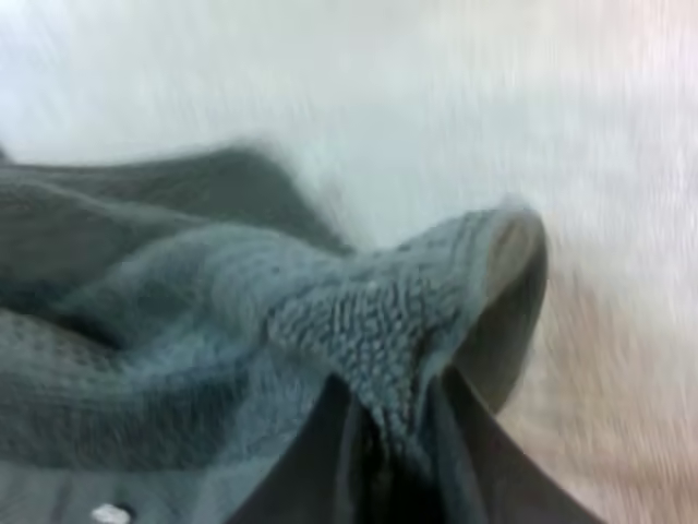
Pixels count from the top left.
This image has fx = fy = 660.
* **the spot at pixel 136,20 depth estimate:** 51.1 centimetres
* **deeper object, the spot at pixel 165,163 vs the spot at pixel 612,130:** The spot at pixel 165,163
* **distance camera to the spot at pixel 657,241:** 32.7 centimetres
